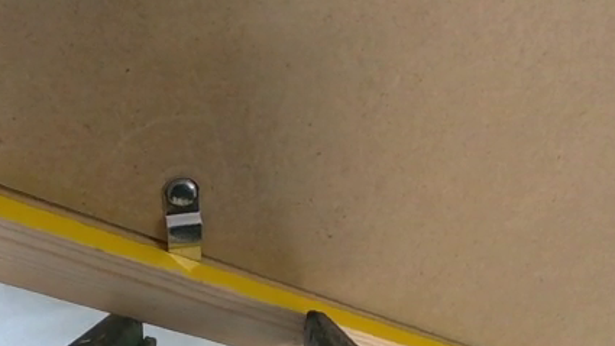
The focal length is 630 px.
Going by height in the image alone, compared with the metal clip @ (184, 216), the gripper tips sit lower.
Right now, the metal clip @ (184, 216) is 2.7 centimetres from the gripper tips.
